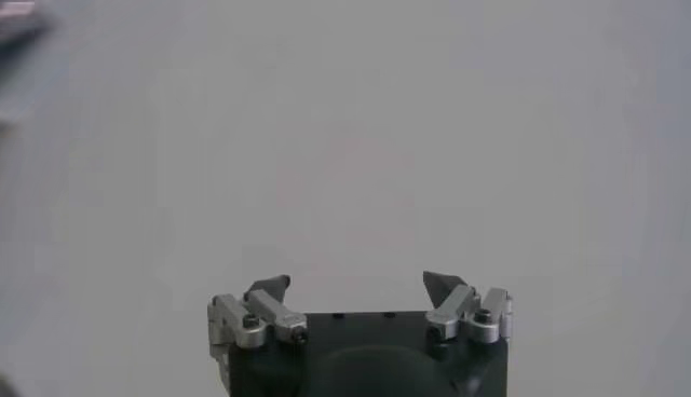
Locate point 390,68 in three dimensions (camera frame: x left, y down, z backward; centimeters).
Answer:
(-5.8, -18.8, -49.1)

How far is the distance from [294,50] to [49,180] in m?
0.513

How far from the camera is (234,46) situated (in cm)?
60.3

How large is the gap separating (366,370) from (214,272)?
15.35 inches

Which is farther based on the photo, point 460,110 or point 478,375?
point 460,110

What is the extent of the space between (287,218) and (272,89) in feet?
0.710

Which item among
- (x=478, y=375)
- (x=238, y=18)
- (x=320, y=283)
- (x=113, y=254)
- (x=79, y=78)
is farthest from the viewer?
(x=79, y=78)

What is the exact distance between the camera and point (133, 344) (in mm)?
467

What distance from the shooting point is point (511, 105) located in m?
0.417

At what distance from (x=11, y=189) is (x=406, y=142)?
2.467 ft

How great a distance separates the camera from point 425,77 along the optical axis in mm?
468

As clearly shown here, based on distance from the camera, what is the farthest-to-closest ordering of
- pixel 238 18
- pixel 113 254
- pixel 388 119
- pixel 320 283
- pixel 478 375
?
pixel 238 18 → pixel 113 254 → pixel 388 119 → pixel 320 283 → pixel 478 375

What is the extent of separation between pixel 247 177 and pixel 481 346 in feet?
1.368

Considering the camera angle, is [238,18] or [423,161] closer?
[423,161]

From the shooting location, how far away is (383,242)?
1.329ft

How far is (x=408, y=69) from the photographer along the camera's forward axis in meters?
0.481

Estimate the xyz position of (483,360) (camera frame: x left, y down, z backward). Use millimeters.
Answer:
(-51, 59, -134)

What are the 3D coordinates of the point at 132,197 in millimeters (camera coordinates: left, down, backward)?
(343, -11, -561)

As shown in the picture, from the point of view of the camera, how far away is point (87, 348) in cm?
48.8

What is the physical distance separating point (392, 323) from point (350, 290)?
0.806 ft

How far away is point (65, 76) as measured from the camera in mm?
726

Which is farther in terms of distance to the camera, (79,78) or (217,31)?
(79,78)

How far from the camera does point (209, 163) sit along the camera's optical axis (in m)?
0.532
